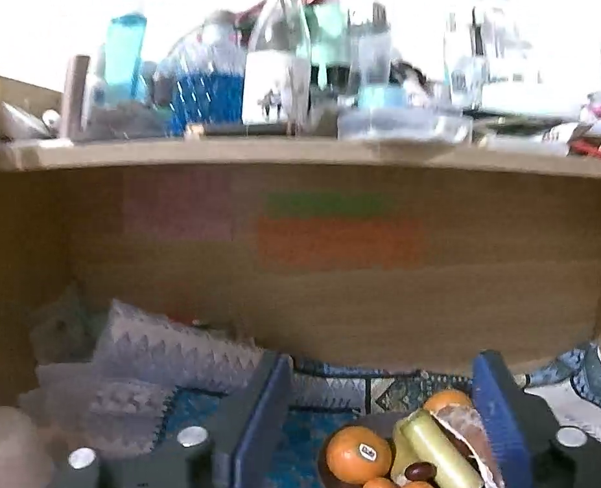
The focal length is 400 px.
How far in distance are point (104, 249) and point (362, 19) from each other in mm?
403

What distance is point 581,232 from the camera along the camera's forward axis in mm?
476

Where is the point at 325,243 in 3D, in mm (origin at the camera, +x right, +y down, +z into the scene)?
(30, -1, 480)

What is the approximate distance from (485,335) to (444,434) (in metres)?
0.213

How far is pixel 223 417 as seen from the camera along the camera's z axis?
0.088 metres

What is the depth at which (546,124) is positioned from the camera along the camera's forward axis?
26.8 centimetres

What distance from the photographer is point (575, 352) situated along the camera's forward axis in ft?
1.607

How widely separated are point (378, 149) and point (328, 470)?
31.5 cm

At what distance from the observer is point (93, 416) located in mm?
306

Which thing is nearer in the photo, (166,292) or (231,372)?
(231,372)

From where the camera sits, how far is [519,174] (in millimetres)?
463

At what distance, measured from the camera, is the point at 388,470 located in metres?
0.340

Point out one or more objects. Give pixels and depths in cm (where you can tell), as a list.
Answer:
- wooden shelf [317, 155]: 25.1 cm
- sticker [364, 453]: 33.7 cm
- pale cylinder [3, 454]

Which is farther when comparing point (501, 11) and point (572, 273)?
point (572, 273)

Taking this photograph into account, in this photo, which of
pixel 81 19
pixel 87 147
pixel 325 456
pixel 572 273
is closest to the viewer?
pixel 87 147

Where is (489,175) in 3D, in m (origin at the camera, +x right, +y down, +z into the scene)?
(0.238, -0.091, 0.464)

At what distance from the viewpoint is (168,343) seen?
32.8 cm

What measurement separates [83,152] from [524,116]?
343 mm
